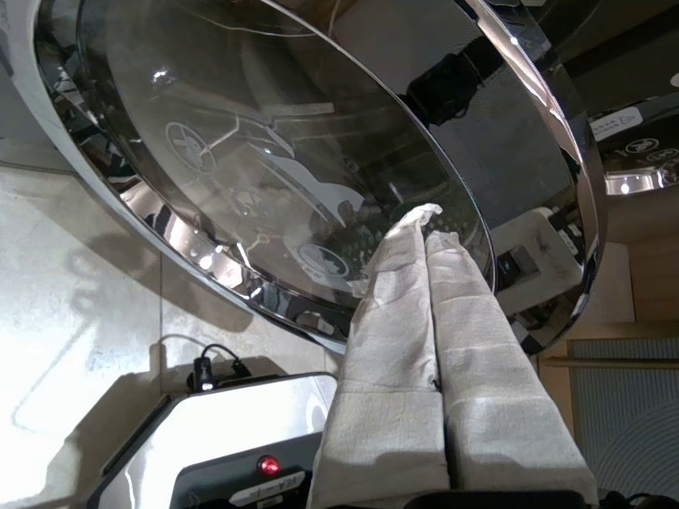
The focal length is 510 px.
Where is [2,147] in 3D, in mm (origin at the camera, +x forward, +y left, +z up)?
(795, 496, 158)

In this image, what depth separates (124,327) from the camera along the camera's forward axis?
3.104ft

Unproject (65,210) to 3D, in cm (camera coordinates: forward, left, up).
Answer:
(93.9, 48.1, 7.7)

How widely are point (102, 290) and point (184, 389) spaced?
0.233 m

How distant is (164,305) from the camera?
98.8cm

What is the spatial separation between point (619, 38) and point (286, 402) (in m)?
0.669

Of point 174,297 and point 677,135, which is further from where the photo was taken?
point 174,297

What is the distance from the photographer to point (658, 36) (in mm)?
546

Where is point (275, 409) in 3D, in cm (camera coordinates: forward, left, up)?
(79.7, 9.8, -24.1)

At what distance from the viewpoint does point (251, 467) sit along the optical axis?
0.767 meters

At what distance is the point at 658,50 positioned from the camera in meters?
0.564

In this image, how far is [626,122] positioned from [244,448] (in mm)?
730

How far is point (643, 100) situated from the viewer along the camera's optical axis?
2.121 ft

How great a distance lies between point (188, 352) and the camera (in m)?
0.991

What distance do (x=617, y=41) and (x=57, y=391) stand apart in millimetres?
966

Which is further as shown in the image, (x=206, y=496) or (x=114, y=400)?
(x=114, y=400)

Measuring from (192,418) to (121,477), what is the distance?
111 mm

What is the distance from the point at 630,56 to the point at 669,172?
46.3cm

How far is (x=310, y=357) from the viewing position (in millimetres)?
1110

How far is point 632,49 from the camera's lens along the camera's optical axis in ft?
1.876
